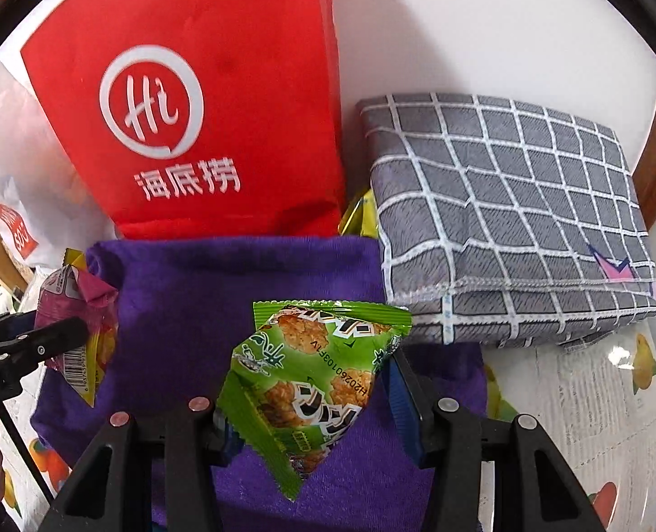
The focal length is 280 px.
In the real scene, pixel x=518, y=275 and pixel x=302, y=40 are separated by 0.177 m, point to point.
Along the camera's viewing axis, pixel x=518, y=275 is 0.141 m out.
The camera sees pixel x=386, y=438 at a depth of 0.138 m.
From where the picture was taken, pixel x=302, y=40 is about 0.104 m away.
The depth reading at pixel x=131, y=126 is 0.135 m.
